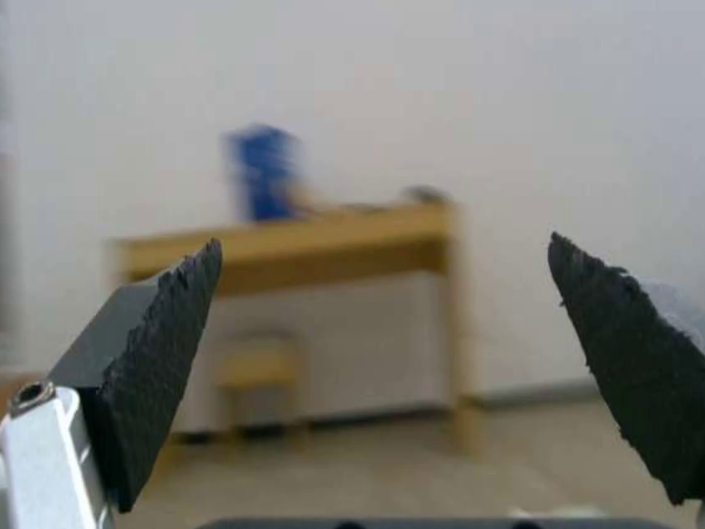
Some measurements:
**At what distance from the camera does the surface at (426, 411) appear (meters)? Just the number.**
2.10

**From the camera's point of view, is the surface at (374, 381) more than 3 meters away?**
no

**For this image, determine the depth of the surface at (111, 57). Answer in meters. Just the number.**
2.09

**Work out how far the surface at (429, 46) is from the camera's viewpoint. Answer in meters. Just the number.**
2.02

